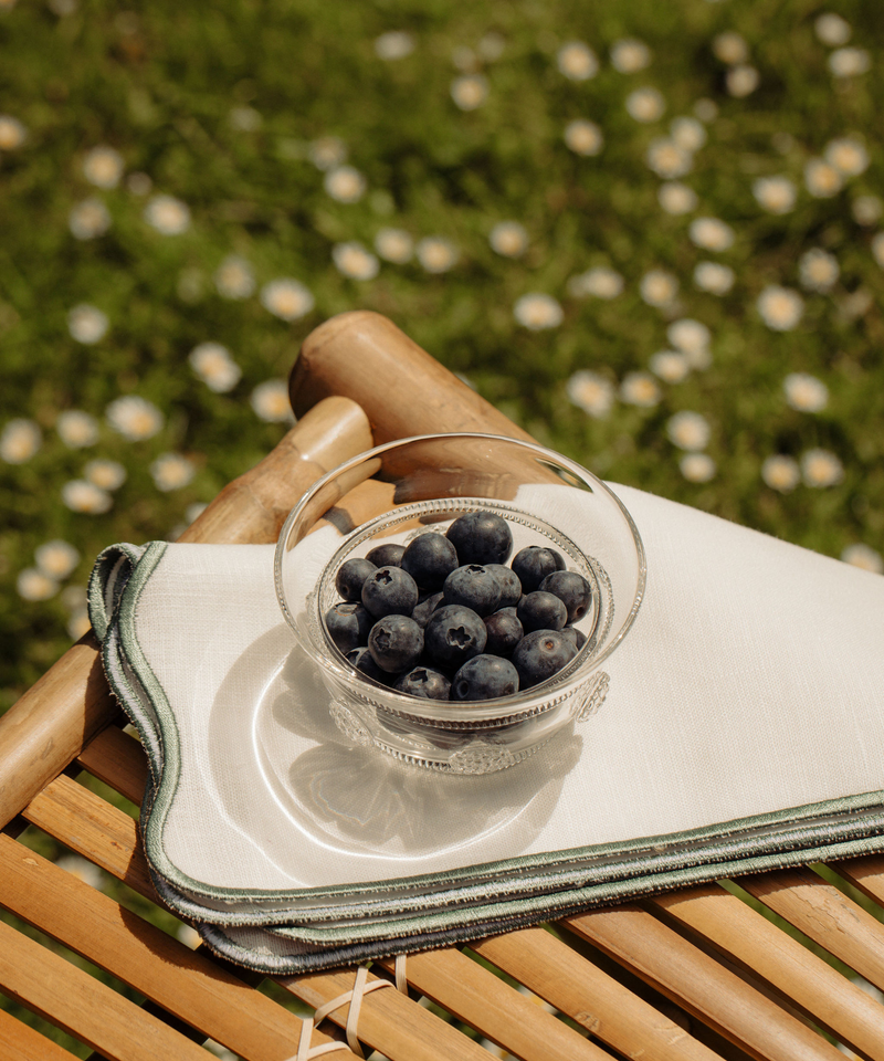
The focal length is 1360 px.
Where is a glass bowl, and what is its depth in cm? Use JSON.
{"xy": [433, 503], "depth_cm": 38.8}
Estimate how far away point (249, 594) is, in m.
0.380
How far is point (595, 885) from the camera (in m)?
0.348
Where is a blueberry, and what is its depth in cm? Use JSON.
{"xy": [484, 679], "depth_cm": 32.9}
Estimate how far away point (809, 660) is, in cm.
36.8
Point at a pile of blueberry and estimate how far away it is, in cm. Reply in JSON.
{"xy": [460, 613], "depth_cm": 33.5}
